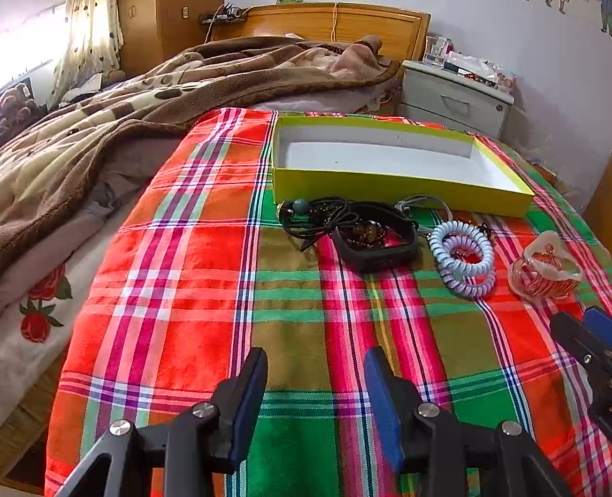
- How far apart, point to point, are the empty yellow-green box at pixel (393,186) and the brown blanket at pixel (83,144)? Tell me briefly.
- Somewhere around 0.640 meters.
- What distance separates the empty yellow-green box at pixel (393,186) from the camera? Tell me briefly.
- The camera is 0.236 meters from the empty yellow-green box at pixel (393,186).
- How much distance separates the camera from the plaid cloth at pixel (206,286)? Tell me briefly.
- Roughly 0.177 meters.
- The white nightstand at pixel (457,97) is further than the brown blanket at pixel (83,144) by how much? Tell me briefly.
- The white nightstand at pixel (457,97) is 0.321 meters farther back.
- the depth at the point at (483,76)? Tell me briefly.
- 0.792 meters, roughly.
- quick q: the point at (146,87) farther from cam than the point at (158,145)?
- yes
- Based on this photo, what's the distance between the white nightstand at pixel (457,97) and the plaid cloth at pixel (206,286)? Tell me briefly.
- Just about 1.002 meters.
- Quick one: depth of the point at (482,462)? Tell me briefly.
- Looks like 0.054 meters.
